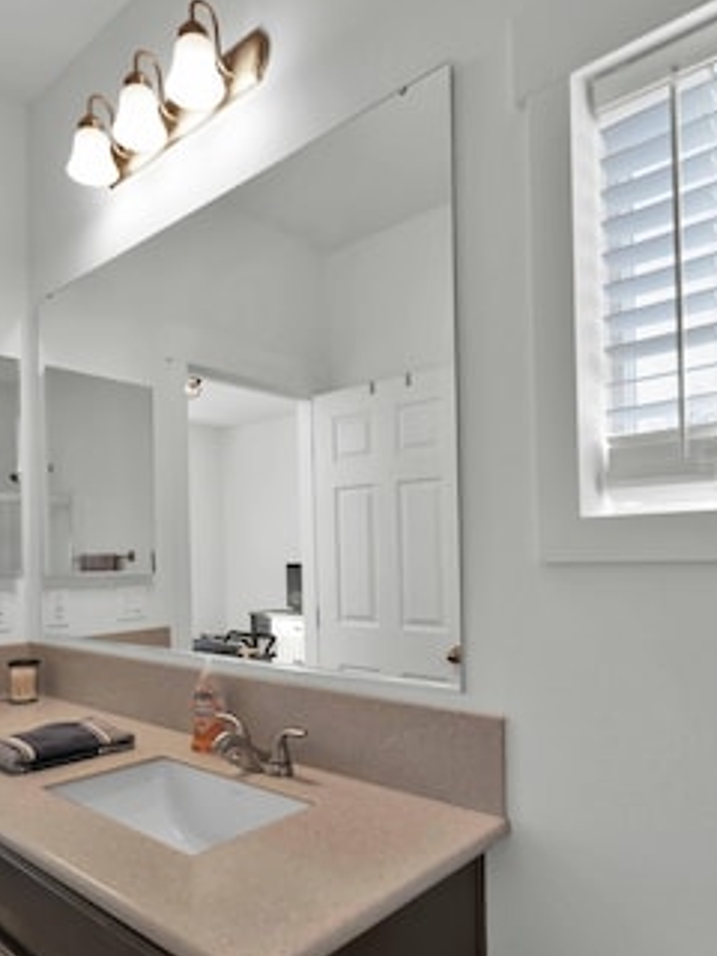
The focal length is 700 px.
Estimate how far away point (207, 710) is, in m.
1.424
